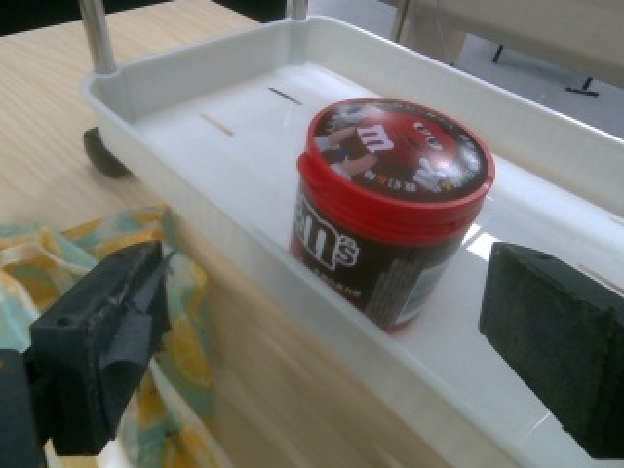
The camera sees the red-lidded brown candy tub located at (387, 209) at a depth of 0.13 m.
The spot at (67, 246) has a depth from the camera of 0.18 m.
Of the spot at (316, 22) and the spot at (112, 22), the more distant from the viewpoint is the spot at (112, 22).
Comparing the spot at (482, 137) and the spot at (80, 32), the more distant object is the spot at (80, 32).
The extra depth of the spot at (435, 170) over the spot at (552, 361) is 0.06 m.
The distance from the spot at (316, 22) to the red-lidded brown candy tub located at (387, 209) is 0.26 m.
